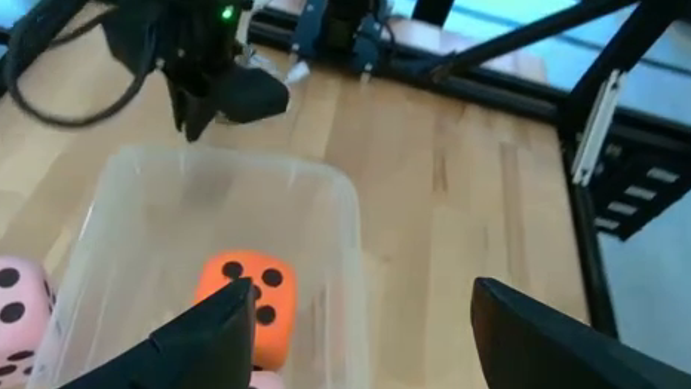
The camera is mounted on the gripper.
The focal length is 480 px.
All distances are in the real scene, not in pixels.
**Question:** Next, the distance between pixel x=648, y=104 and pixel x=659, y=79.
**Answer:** ~12.0 inches

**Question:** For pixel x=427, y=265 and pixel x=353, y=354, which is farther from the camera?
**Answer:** It's pixel x=427, y=265.

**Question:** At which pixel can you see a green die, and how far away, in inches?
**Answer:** I'd need a view that shows the green die, and this one doesn't.

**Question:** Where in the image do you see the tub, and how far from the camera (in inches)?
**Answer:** x=346, y=226, 13.9 inches

